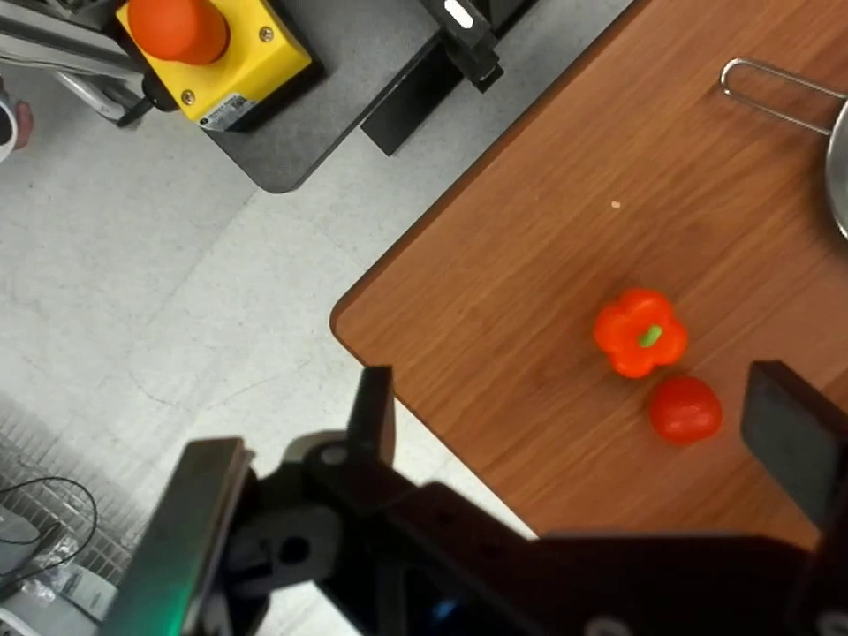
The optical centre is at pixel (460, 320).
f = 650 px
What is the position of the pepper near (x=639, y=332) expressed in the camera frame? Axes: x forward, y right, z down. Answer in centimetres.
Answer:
34.9, 9.9, 0.8
